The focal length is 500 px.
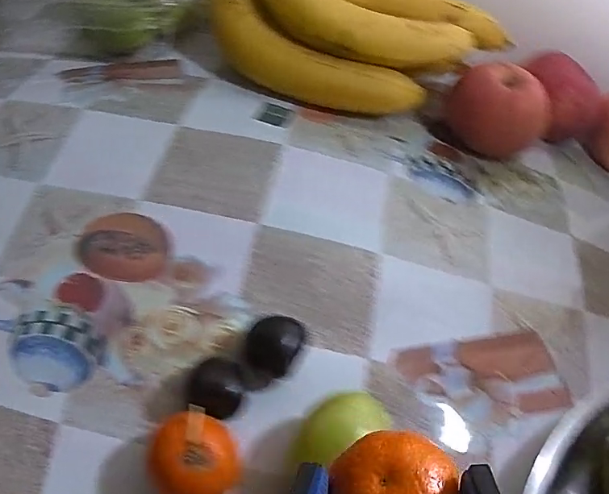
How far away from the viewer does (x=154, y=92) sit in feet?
1.018

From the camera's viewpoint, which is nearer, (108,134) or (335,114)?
(108,134)

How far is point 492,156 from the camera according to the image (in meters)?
0.325

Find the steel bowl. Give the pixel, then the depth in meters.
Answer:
[550,451], 0.179 meters

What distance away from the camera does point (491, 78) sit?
0.303 m

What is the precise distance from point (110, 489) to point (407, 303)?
0.167 metres

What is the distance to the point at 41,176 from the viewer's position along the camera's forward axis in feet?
0.843

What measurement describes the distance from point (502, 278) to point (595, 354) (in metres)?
0.074

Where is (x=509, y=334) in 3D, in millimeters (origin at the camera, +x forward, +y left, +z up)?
(247, -110, -45)

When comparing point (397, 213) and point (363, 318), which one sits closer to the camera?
point (363, 318)

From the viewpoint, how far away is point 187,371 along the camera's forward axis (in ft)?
0.683

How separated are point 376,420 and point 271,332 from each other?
0.184 feet

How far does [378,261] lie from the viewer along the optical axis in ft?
0.849

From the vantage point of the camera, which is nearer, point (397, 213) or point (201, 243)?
point (201, 243)

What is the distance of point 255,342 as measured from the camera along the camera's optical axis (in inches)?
7.95

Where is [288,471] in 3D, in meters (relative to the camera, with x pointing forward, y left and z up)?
(0.189, 0.009, -0.091)

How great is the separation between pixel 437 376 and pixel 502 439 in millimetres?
45

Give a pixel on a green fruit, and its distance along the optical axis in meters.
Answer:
[335,433], 0.169 meters

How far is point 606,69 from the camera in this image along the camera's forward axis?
1.252 feet
